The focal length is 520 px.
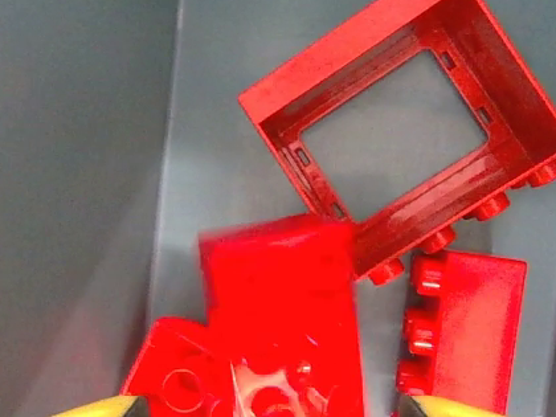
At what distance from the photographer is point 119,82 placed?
13.4 centimetres

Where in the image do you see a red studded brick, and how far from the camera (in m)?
(470, 332), 0.130 m

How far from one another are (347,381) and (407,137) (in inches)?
3.12

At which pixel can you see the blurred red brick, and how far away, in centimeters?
(285, 321), 12.0 centimeters

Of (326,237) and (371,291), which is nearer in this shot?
(326,237)

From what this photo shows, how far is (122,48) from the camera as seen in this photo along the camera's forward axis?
0.13m

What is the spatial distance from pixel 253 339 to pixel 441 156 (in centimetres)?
8.3

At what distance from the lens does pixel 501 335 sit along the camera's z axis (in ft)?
0.42

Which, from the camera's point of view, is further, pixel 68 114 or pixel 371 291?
pixel 371 291

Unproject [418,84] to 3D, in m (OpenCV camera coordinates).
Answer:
(0.043, -0.038, 0.162)

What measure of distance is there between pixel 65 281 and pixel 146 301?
0.05 meters

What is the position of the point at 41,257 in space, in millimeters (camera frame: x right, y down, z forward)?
(-50, 10, 108)

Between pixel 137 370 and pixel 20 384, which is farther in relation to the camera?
pixel 137 370

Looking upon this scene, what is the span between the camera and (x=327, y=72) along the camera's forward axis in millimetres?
133

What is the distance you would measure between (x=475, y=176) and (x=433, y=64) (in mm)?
37

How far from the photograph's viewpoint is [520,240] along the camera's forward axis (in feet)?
0.52

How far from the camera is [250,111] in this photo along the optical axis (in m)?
0.14

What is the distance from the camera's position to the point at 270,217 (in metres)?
0.17

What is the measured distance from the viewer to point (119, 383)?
154 mm
